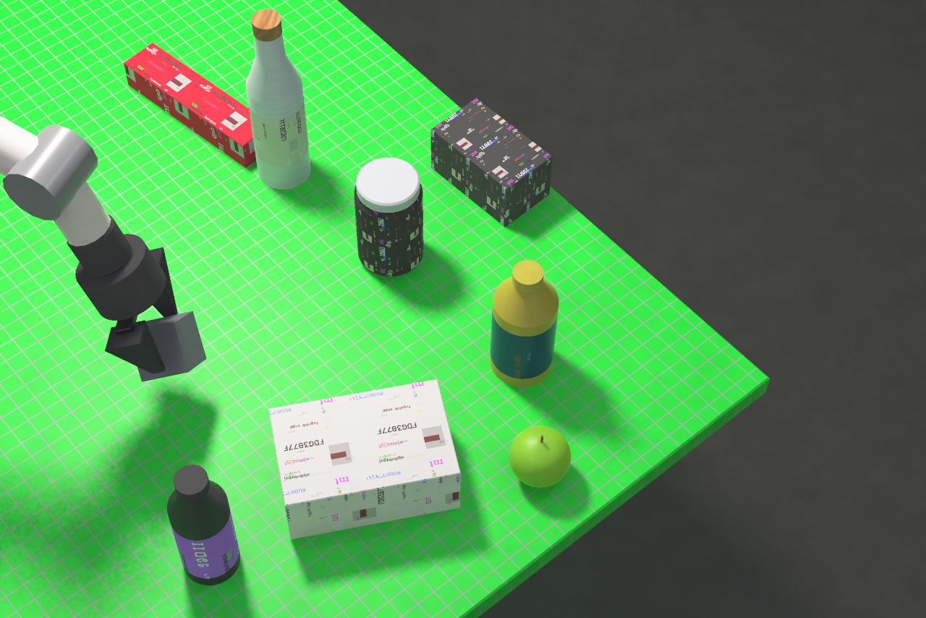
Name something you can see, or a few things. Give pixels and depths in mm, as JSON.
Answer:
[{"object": "bottle", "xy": [202, 527], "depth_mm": 1348}, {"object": "cube", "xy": [176, 344], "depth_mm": 1469}]

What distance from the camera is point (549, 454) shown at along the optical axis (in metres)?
1.462

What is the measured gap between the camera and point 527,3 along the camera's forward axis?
279.3cm

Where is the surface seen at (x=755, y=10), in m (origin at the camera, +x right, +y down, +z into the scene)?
(0.534, -0.545, 2.791)

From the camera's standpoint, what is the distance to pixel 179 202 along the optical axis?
5.609ft

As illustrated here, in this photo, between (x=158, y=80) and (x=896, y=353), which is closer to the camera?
(x=158, y=80)

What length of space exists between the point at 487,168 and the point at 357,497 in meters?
0.422

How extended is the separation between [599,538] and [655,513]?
0.297 ft

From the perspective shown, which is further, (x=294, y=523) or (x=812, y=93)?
(x=812, y=93)

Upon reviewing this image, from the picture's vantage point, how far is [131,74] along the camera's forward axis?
5.875 feet

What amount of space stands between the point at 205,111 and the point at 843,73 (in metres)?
1.373

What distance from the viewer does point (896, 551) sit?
7.046ft

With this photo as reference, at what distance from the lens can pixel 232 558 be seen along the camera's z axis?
1.421m

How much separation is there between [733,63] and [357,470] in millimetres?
1521

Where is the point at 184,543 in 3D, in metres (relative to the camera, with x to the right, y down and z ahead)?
(-0.251, 0.211, 1.374)

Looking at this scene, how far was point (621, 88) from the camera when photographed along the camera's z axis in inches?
105.13

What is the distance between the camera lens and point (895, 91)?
2675 mm

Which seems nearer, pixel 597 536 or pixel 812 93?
pixel 597 536
